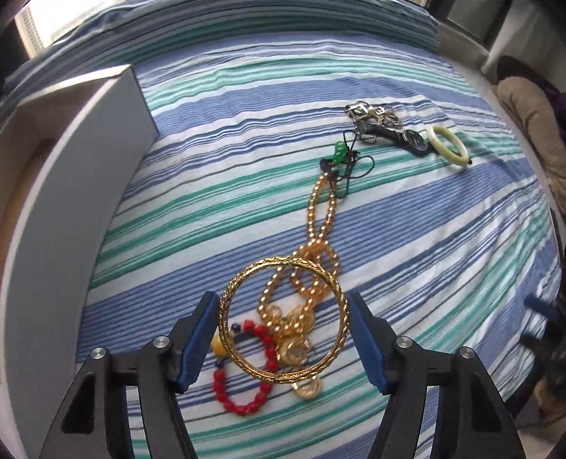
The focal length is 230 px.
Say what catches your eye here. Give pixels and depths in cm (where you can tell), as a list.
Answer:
- gold bead necklace (320,221)
- white open box (69,199)
- black watch (414,141): 23.5 cm
- pale jade bangle (450,144)
- red bead bracelet (245,404)
- beige cushion (538,139)

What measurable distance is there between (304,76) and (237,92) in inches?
3.83

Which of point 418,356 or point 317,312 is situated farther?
point 317,312

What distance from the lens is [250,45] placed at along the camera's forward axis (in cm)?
29.2

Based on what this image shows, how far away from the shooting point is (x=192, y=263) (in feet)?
0.556

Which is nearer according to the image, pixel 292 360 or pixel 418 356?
pixel 418 356

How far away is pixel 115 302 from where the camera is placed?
15.0cm

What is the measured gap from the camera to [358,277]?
178 mm

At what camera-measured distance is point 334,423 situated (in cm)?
13.3

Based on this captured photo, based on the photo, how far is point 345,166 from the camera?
213 millimetres

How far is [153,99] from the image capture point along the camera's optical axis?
0.233 meters

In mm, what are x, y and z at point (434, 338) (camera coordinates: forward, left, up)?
(162, -140, -100)

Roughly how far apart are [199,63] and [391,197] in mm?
323

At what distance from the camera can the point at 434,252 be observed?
0.191m

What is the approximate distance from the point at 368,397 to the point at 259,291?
128 mm

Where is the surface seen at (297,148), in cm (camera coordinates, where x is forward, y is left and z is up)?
(21.7, -1.4, 8.0)

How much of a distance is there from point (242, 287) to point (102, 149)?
162mm
